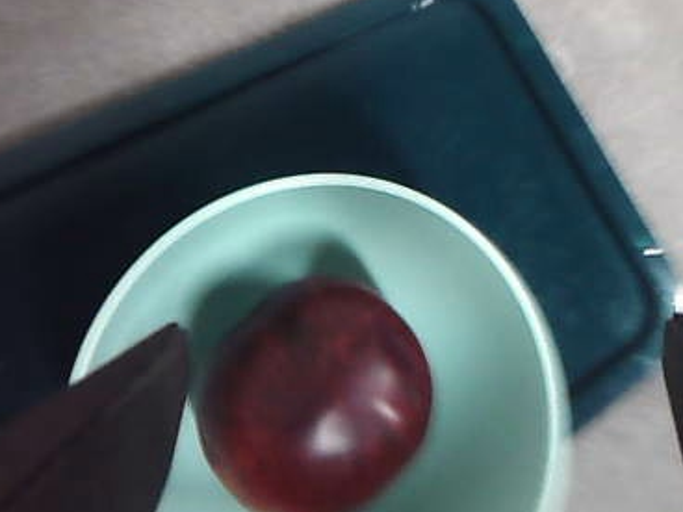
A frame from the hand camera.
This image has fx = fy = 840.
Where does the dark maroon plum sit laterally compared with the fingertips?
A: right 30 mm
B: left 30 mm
B
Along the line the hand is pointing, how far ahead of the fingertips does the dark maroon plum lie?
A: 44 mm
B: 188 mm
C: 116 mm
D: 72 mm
D
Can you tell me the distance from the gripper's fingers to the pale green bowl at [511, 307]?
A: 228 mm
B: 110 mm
B
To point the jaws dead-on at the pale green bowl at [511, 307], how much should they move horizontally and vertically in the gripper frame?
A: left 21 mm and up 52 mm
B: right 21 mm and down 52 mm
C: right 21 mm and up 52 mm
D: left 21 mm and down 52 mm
B
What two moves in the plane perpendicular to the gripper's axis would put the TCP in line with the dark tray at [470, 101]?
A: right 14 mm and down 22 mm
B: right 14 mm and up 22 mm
A
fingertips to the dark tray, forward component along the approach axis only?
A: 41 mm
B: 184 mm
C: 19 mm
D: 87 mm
B
